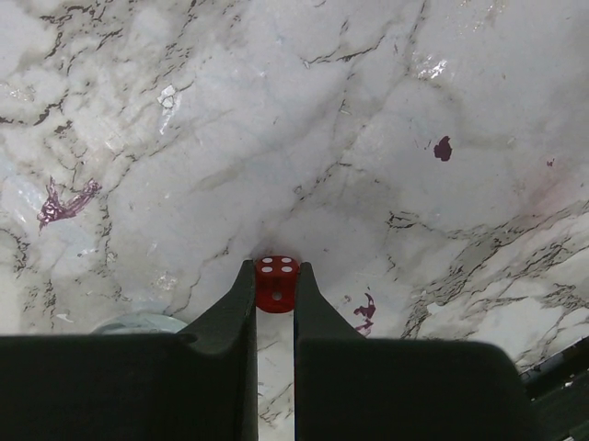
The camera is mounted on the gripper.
- Tell me the distance between the camera and pixel <387, 264>. (in cm)
- ~16.1cm
- How far does pixel <392, 333> sit from pixel <481, 109>? (in cm)
- ~10.8cm
- Could you work out the distance between pixel <502, 208> and pixel <387, 264>? (in cm)
- ~5.6cm
- Determine the distance from pixel <152, 47> to pixel <454, 195>. (in cm)
- ~12.8cm
- Range to pixel <392, 333>? (in cm)
- ~17.5cm
- From where this photo was taken, how far away is pixel <481, 109>? (in cm)
- ~14.0cm
- What's the depth to pixel <152, 47>? (in cm)
- ~11.9cm
- Need depth of pixel <502, 208> from the camera. (in cm)
- ~15.7cm
